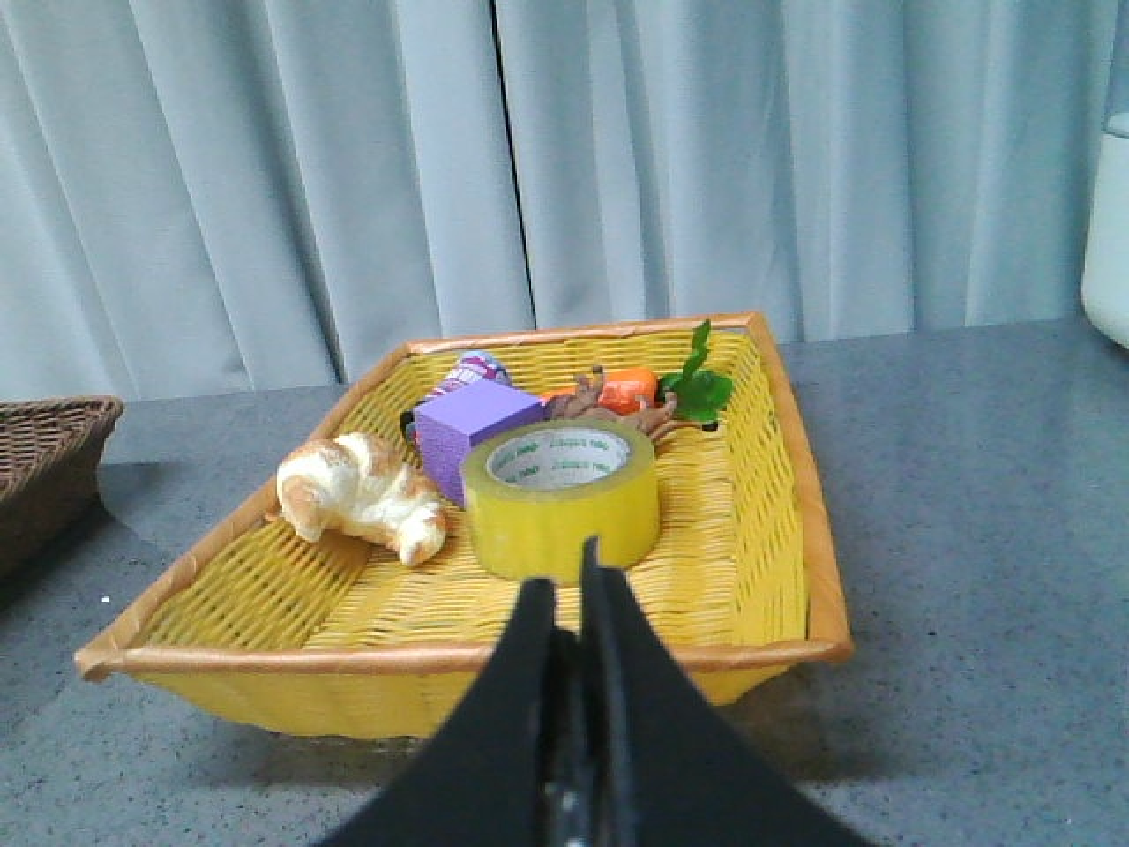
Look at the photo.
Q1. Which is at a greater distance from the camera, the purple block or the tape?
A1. The purple block.

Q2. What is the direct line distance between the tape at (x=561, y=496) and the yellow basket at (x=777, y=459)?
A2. Approx. 11.1cm.

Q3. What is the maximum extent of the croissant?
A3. Approx. 9.4cm.

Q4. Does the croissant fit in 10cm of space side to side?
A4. Yes.

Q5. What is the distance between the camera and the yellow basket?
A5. Approx. 44.3cm.

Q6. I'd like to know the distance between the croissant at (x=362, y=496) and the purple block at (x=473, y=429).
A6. Approx. 7.6cm.

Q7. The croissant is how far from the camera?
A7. Approx. 48.7cm.

